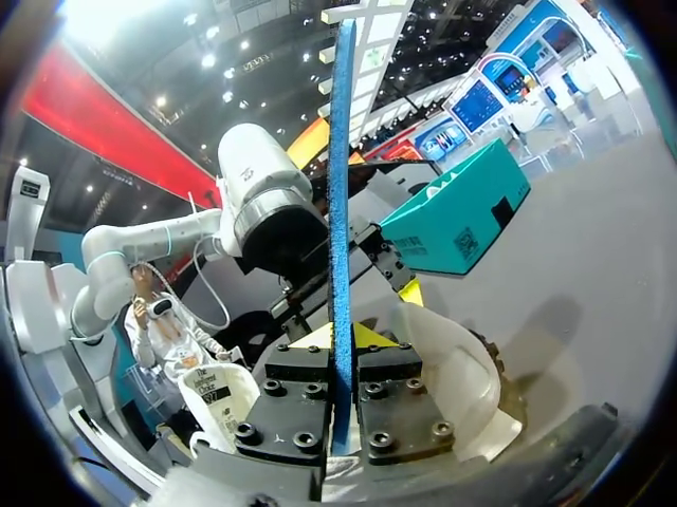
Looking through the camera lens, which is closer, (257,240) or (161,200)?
(257,240)

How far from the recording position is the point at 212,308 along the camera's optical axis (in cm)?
245.0

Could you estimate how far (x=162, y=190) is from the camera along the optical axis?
4594 millimetres

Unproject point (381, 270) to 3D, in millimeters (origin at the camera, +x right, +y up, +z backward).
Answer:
(32, -24, -186)

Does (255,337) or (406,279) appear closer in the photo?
(406,279)

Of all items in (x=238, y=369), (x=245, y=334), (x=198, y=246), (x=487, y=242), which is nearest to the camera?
(x=238, y=369)

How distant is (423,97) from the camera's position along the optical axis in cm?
676.0

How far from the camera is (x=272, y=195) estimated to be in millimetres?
162

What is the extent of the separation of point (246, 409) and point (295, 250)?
0.136 m

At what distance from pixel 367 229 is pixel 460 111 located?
25.471 ft

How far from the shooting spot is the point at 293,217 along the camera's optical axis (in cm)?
16.3

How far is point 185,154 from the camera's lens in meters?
4.680

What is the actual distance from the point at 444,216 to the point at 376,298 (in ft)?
1.023

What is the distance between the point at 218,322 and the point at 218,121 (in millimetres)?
5111

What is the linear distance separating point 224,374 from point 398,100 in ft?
28.876

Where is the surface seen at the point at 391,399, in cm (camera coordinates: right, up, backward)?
(1.6, -5.2, -6.0)

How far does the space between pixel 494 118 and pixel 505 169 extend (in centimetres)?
662.5

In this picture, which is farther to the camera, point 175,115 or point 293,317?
point 175,115

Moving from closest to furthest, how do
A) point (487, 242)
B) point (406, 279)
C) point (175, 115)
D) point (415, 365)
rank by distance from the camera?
point (415, 365), point (406, 279), point (487, 242), point (175, 115)

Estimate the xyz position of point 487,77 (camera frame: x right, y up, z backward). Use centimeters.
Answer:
(390.0, 448.1, -385.9)

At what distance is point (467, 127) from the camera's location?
18.752ft

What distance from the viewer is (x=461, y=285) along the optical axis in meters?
0.319

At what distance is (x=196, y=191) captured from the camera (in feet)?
17.987
